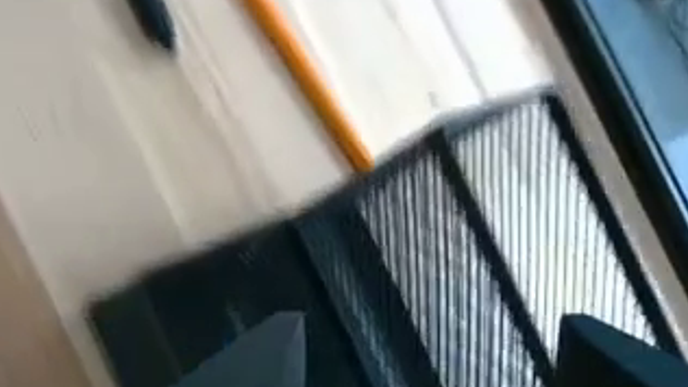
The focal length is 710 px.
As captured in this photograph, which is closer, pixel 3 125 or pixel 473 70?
pixel 3 125

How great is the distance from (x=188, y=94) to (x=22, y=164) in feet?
0.201

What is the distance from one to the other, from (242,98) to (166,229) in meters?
0.060

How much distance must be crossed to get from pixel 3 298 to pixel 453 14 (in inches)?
9.83

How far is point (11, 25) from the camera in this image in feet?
0.704

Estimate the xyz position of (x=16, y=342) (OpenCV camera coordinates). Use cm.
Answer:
(-8.5, 3.9, 18.5)

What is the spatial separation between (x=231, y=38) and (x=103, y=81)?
5.5 cm

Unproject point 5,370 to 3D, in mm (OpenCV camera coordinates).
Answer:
(-86, 45, 181)

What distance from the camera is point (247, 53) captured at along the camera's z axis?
265 millimetres

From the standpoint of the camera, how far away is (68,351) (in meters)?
0.191

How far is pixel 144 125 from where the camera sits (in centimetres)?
23.0

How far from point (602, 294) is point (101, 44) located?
17.5 cm

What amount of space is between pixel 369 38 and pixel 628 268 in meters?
0.156

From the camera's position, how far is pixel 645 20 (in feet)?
8.379

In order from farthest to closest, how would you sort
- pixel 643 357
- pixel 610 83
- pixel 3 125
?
pixel 610 83
pixel 3 125
pixel 643 357

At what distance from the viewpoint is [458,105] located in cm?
33.0

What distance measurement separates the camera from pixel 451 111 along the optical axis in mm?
326

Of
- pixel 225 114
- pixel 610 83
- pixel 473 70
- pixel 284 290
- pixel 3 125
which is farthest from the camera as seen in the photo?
pixel 610 83

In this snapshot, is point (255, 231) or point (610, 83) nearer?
point (255, 231)

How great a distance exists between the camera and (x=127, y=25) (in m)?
0.238

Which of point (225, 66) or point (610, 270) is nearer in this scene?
point (610, 270)

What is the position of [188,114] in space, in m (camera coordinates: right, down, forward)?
(-0.052, -0.026, 0.240)

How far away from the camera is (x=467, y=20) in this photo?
1.177ft
